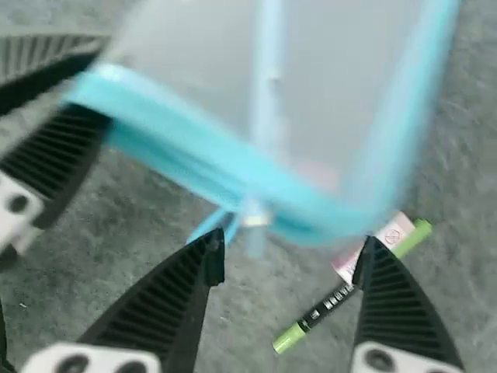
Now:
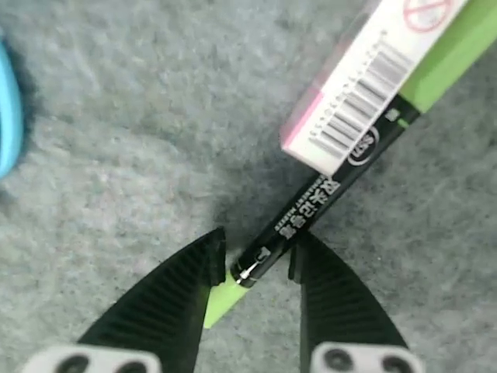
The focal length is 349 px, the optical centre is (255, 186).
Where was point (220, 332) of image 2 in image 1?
[266, 352]
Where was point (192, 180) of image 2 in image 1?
[288, 270]
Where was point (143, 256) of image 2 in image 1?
[248, 299]
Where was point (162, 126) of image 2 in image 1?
[286, 245]
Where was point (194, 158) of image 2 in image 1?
[292, 262]
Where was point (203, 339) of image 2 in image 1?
[255, 354]
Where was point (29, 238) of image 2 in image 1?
hidden
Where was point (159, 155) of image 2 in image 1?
[279, 256]
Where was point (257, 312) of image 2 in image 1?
[289, 345]
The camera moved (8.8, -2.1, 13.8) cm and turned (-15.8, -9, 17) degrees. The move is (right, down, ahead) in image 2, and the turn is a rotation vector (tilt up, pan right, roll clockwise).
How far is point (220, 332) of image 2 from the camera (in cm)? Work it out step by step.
Same point in image 1: (266, 352)
Lens distortion: small
Without the rotation = (266, 352) rotated by (15.8, 9, -17) degrees = (350, 232)
Parallax in x = 350 - 220 = 130 px
Pixels from centre = 350 - 255 = 95 px
Depth = (focal length × move right - pixels from centre × move ahead) / parallax = (349 × 8.8 - 95 × 13.8) / 130 = (3071.2 - 1311) / 130 = 1760.2 / 130 = 13.5 cm
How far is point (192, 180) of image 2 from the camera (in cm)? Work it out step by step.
Same point in image 1: (288, 270)
Lens distortion: small
Without the rotation = (288, 270) rotated by (15.8, 9, -17) degrees = (352, 153)
Parallax in x = 352 - 192 = 160 px
Pixels from centre = 352 - 255 = 97 px
Depth = (focal length × move right - pixels from centre × move ahead) / parallax = (349 × 8.8 - 97 × 13.8) / 160 = (3071.2 - 1338.6) / 160 = 1732.6 / 160 = 10.8 cm
